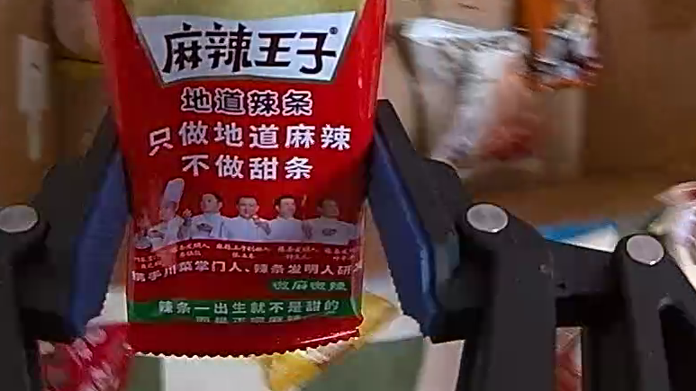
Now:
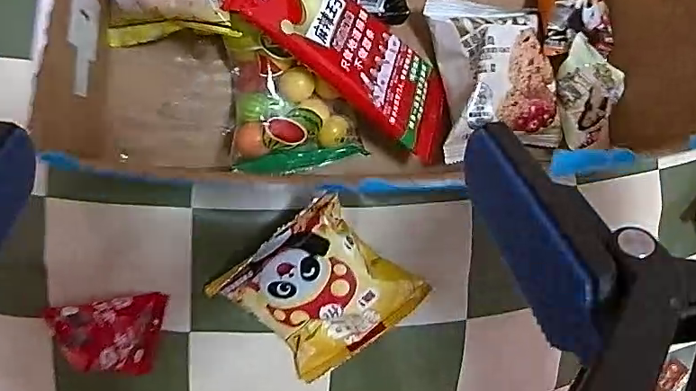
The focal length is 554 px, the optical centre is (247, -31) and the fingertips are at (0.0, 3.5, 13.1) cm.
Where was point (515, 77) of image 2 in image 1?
[499, 108]
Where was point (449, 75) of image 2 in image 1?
[428, 100]
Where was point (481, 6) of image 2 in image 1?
[466, 28]
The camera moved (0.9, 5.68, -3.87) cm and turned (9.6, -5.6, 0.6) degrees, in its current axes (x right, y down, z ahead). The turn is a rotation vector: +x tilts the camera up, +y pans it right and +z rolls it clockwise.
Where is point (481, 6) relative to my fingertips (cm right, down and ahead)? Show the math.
Match in image 1: (466, 28)
Lens distortion: large, but it mostly cancels out here
Corrected for the turn = (466, 28) rotated by (-9.6, 5.6, -0.6) degrees = (541, 127)
Parallax in y = 127 − 6 = 121 px
Pixels from centre = 127 − (-31) = 158 px
Depth = (focal length × move down − pixels from centre × move ahead) ÷ parallax = (554 × 5.68 − 158 × (-3.87)) ÷ 121 = (3146.72 − (-611.46)) ÷ 121 = 3758.18 ÷ 121 = 31.1 cm
Right of the camera ≈ 14.0 cm
Down from the camera ≈ 2.2 cm
From the fingertips = (right, down, depth) − fingertips = (14.0, 2.2, 31.1) − (0.0, 3.5, 13.1) = (14.0, -1.3, 18.0) cm
Between the fingers? no
